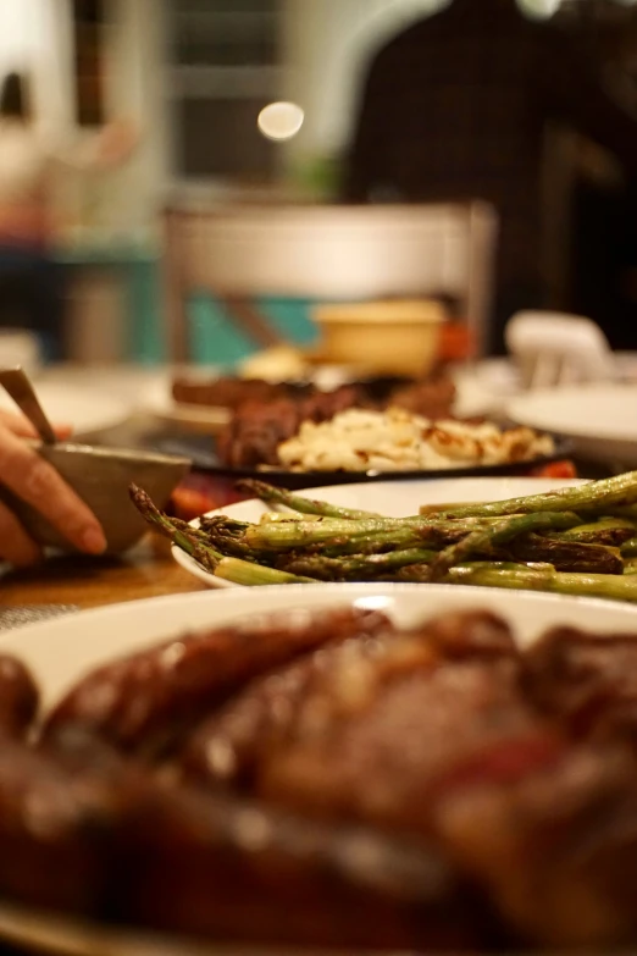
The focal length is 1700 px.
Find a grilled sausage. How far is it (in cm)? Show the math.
Position in the image: (193, 677)
Opposite edges: (44, 733), (383, 615)
Size in the image = sqrt((383 - 44)^2 + (733 - 615)^2) = 359 px
True size: about 14.2 cm
Distance from the camera = focal length * true size / size in the image = 1700 * 14.2 / 359 = 67.2 cm
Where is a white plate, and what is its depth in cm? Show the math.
Position in the image: (388, 503)
Opposite edges: (172, 547), (582, 481)
Size in the image = sqrt((582 - 172)^2 + (547 - 481)^2) = 415 px
True size: about 24.8 cm
Distance from the camera = focal length * true size / size in the image = 1700 * 24.8 / 415 = 101.6 cm
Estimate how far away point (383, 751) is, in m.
0.62
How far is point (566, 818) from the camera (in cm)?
59.3
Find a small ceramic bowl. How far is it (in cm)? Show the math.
Position in the image: (381, 336)
Opposite edges: (321, 333), (439, 338)
Size in the image = sqrt((439 - 321)^2 + (338 - 333)^2) = 118 px
True size: about 11.1 cm
Distance from the camera = focal length * true size / size in the image = 1700 * 11.1 / 118 = 159.9 cm
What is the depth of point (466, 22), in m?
2.83
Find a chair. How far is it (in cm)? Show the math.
Position in the image: (326, 260)
Opposite edges: (165, 267), (492, 253)
Size in the image = sqrt((492 - 165)^2 + (267 - 253)^2) = 327 px
True size: about 43.5 cm
Distance from the camera = focal length * true size / size in the image = 1700 * 43.5 / 327 = 226.1 cm
